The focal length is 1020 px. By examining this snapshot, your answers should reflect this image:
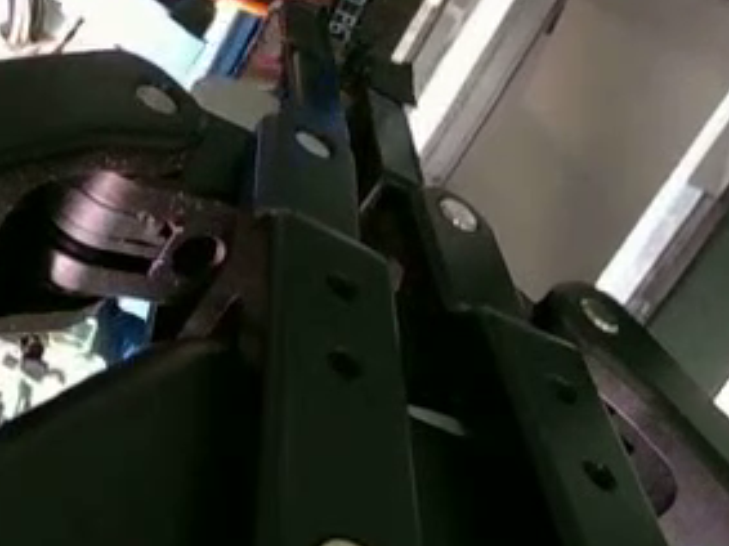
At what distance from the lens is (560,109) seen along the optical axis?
277 mm

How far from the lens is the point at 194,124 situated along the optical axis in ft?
0.374

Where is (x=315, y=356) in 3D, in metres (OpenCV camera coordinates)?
(-0.004, 0.007, 0.083)

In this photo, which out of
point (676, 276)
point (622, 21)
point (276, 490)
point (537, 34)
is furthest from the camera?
point (537, 34)

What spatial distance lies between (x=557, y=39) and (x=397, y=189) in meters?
0.185

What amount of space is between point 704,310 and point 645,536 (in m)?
0.097

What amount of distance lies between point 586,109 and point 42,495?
0.692ft

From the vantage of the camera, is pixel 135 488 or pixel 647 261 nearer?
pixel 135 488

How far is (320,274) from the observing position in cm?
9.3

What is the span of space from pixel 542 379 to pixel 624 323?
34mm

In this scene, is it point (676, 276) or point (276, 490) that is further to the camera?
point (676, 276)

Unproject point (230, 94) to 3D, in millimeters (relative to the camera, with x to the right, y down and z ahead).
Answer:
(-17, -23, 130)

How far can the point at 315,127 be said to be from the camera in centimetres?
12.6

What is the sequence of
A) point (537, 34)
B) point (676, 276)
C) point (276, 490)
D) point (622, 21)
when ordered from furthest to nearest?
point (537, 34) > point (622, 21) > point (676, 276) > point (276, 490)

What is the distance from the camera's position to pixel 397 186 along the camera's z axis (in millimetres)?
133

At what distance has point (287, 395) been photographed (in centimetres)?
7.8

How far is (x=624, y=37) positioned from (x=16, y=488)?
21.0 cm

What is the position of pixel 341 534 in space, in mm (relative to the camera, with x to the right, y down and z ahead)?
(-2, 17, 69)

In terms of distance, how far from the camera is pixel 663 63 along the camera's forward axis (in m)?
0.216

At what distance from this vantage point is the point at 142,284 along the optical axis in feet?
0.363

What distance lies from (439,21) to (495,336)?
0.087 metres

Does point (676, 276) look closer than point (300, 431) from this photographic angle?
No

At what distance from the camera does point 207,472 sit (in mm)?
79
